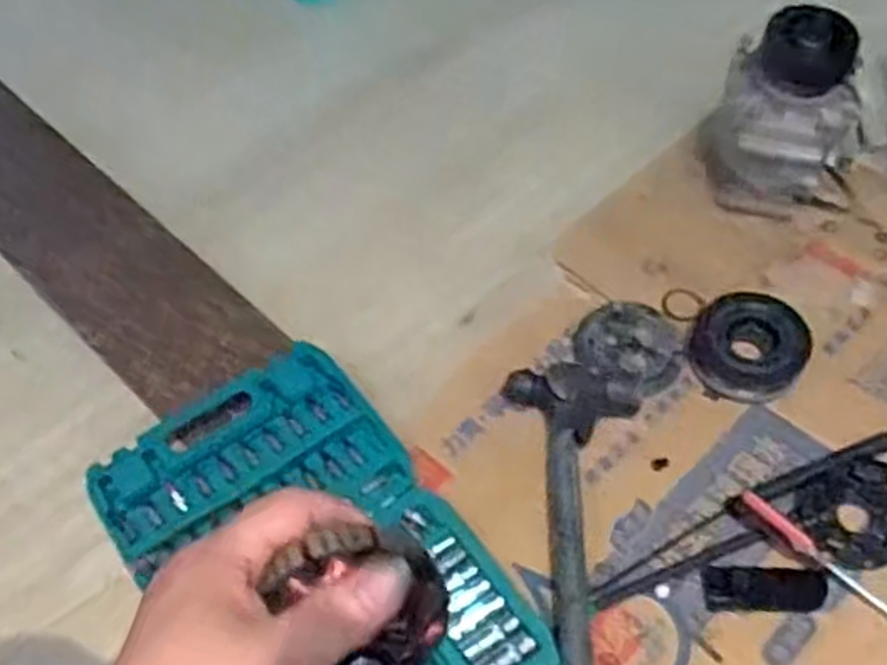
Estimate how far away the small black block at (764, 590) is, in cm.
81.6
